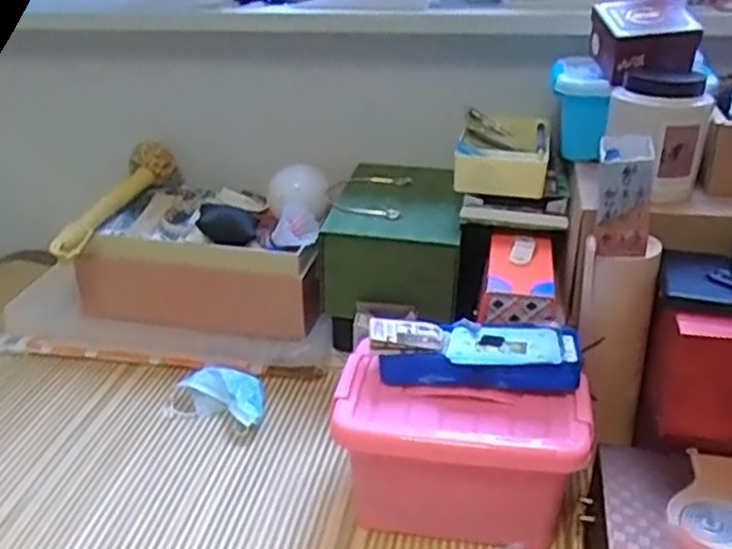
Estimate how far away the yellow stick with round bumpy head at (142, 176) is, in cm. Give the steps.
Edges: (49, 249), (168, 148)
True size ≈ 23.5 cm
Size in pixels = √((168 − 49)² + (249 − 148)²) = 156 px
Focal length ≈ 740 px
Distance = focal length × true size ÷ size in pixels = 740 × 23.5 ÷ 156 = 111.5 cm
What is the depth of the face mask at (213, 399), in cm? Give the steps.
Edges: (170, 396), (264, 414)
True size ≈ 12.7 cm
Size in pixels = √((264 − 170)² + (414 − 396)²) = 96 px
Distance = focal length × true size ÷ size in pixels = 740 × 12.7 ÷ 96 = 97.9 cm
